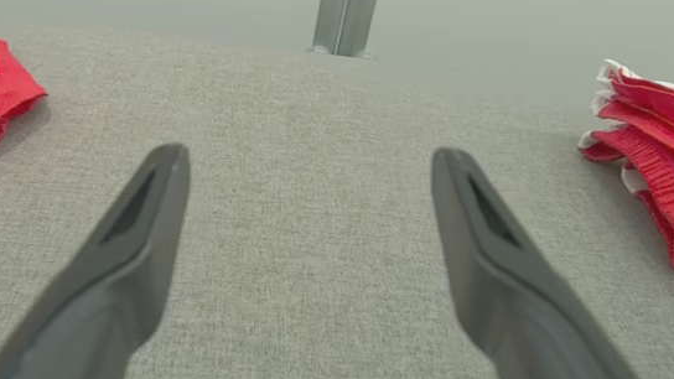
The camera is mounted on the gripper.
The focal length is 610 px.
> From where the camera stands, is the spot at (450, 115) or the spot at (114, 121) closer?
The spot at (114, 121)
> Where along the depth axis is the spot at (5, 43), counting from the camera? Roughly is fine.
About 38 cm
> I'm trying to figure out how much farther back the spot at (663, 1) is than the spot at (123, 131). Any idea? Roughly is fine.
About 52 cm
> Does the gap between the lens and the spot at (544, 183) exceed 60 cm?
No
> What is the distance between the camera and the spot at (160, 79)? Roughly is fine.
About 39 cm
